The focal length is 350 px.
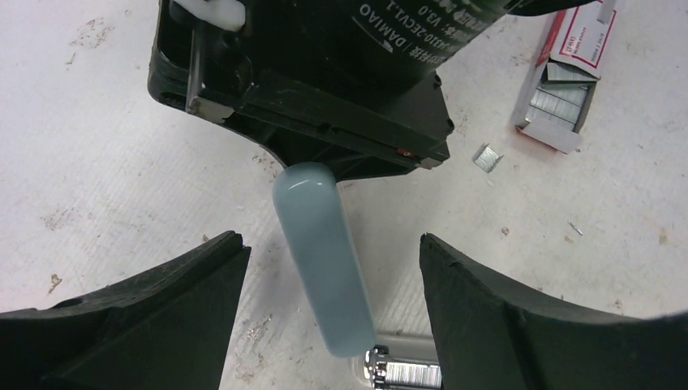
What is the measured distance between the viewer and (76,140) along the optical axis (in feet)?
0.725

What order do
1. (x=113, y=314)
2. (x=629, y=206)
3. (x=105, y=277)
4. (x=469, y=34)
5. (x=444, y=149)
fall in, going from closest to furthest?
(x=113, y=314)
(x=469, y=34)
(x=444, y=149)
(x=105, y=277)
(x=629, y=206)

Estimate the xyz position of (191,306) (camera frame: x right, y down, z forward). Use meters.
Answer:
(-0.042, 0.030, 0.097)

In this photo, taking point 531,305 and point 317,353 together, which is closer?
point 531,305

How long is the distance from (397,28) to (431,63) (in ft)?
0.059

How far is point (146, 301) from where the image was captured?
3.00 inches

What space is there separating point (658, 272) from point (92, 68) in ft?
1.302

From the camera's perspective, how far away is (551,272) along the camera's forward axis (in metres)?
0.227

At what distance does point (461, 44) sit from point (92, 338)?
0.103 meters

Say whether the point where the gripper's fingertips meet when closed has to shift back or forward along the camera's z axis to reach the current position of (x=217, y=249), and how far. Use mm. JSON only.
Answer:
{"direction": "back", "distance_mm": 32}

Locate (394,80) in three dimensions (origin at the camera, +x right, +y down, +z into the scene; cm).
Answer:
(1.5, -3.4, 10.0)

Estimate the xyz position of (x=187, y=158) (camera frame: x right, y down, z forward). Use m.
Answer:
(-0.099, -0.026, 0.223)

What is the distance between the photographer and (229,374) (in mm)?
210

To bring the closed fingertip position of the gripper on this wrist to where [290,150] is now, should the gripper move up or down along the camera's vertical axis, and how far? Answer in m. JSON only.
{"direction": "up", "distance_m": 0.037}

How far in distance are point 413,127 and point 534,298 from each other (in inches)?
2.24

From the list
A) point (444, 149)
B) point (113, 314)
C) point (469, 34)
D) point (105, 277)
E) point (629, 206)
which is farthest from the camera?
point (629, 206)

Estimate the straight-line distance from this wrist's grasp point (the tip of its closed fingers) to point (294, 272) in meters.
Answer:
0.079

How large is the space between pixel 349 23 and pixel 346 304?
0.410 ft

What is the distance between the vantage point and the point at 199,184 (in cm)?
22.2

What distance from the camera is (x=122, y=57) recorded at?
9.01 inches

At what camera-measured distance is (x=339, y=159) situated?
14.8 centimetres

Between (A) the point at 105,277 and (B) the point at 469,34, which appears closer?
(B) the point at 469,34

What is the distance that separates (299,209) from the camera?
0.489ft

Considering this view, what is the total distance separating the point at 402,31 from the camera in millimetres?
83

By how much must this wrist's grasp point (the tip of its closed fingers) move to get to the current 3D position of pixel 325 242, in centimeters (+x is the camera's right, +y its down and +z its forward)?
(-0.2, 0.2, 0.6)

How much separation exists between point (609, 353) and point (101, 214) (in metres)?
0.252

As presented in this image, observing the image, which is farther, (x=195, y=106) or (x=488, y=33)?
(x=488, y=33)
